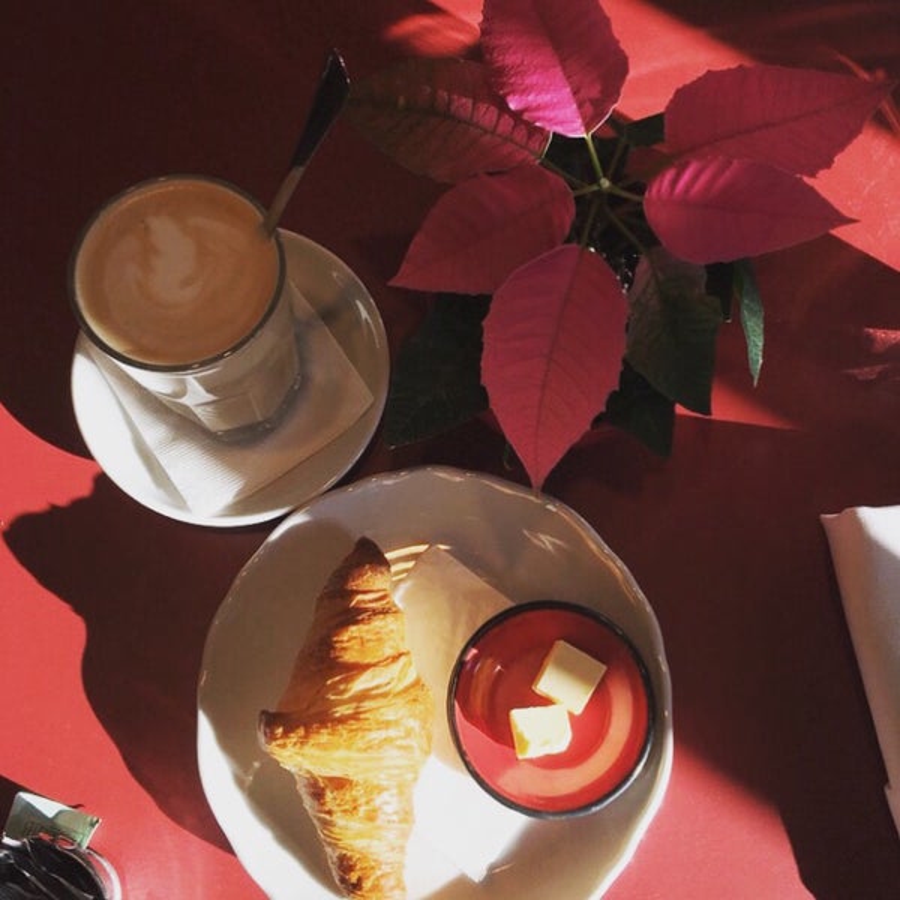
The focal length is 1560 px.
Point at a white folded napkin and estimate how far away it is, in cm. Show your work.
Pixel: (443, 774)
Edges: (434, 546), (473, 879)
Size in pixels = sqrt((473 - 434)**2 + (879 - 546)**2) = 335 px
Actual size ~ 14.4 cm
Distance from the camera = focal length * actual size / size in pixels = 1560 * 14.4 / 335 = 67.1 cm
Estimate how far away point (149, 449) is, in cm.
67.4
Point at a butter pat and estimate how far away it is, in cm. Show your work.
Pixel: (569, 677)
Edges: (566, 708), (573, 647)
Size in pixels = sqrt((573 - 566)**2 + (708 - 647)**2) = 61 px
Actual size ~ 2.5 cm
Distance from the camera = focal length * actual size / size in pixels = 1560 * 2.5 / 61 = 63.9 cm
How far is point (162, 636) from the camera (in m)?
0.686
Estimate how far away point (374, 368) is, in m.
0.677
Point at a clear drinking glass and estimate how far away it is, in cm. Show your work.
Pixel: (192, 302)
Edges: (123, 194), (270, 428)
Size in pixels = sqrt((270 - 123)**2 + (428 - 194)**2) = 276 px
Actual size ~ 11.0 cm
Distance from the camera = focal length * actual size / size in pixels = 1560 * 11.0 / 276 = 62.2 cm
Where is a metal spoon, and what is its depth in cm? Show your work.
Pixel: (312, 132)
Edges: (267, 233), (342, 60)
Size in pixels = sqrt((342 - 267)**2 + (233 - 60)**2) = 189 px
Actual size ~ 7.1 cm
Distance from the camera = focal length * actual size / size in pixels = 1560 * 7.1 / 189 = 58.6 cm
